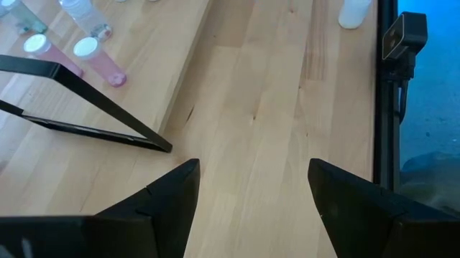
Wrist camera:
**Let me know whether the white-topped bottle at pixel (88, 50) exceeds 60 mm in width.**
No.

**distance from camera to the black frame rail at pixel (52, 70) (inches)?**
Approximately 5.5 in.

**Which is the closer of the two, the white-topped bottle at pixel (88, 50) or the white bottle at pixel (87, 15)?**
The white-topped bottle.

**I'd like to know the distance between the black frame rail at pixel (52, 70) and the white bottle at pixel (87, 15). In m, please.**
Approximately 0.216 m.

